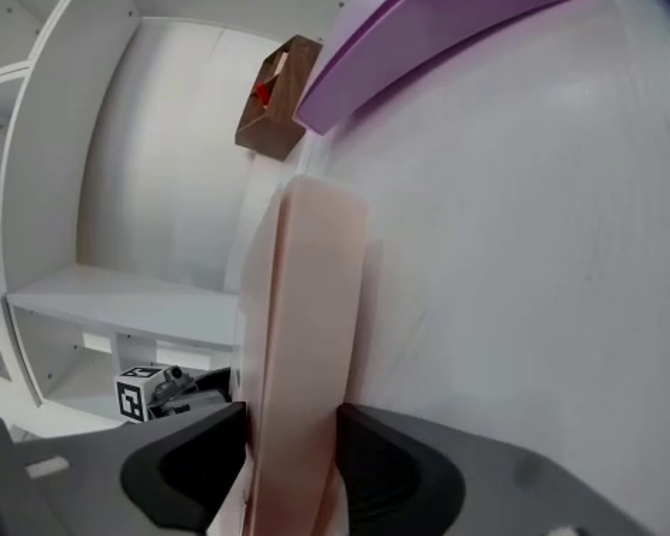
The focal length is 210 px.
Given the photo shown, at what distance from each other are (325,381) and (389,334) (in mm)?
42

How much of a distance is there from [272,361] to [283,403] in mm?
19

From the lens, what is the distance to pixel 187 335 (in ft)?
0.914

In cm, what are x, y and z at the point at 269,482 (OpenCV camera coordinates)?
(-2.5, 9.5, 6.3)

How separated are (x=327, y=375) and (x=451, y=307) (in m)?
0.057

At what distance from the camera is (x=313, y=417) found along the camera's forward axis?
77 millimetres

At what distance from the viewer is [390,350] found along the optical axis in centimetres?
10.2

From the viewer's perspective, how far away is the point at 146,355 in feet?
1.192

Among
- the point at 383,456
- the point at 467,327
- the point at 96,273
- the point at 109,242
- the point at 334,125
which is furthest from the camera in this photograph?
the point at 109,242

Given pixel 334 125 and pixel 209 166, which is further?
pixel 209 166

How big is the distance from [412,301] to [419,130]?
0.325 ft

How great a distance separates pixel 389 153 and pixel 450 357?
5.03 inches

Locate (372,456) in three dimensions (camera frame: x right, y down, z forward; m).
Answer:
(0.016, 0.063, 0.057)

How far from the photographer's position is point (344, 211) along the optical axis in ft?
0.310

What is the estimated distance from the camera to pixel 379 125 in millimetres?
157

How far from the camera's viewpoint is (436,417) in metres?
0.069

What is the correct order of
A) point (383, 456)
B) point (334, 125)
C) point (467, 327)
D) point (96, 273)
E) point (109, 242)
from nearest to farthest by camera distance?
point (383, 456)
point (467, 327)
point (334, 125)
point (96, 273)
point (109, 242)

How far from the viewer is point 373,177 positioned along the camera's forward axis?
0.498 ft

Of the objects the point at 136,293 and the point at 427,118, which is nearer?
the point at 427,118

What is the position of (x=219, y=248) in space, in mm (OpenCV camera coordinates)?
(-304, -60, 521)

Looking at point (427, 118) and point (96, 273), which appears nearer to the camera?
point (427, 118)

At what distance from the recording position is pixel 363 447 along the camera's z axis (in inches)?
2.43

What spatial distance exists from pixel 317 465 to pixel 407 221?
0.129m
